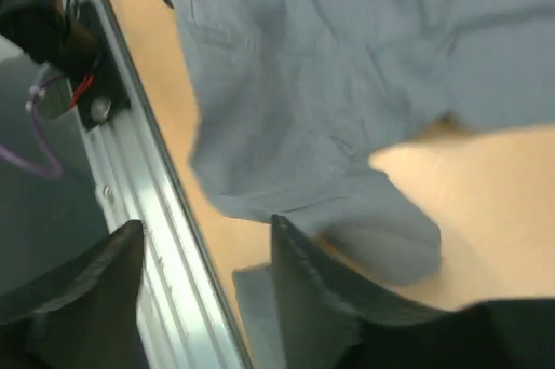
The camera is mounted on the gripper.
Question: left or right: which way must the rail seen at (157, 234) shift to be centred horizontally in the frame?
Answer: Right

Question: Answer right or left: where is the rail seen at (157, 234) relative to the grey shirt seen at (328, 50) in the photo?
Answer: Left

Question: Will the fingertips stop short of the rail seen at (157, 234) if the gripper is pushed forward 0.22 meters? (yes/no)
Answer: No

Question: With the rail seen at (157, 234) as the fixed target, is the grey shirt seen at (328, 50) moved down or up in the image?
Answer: Down

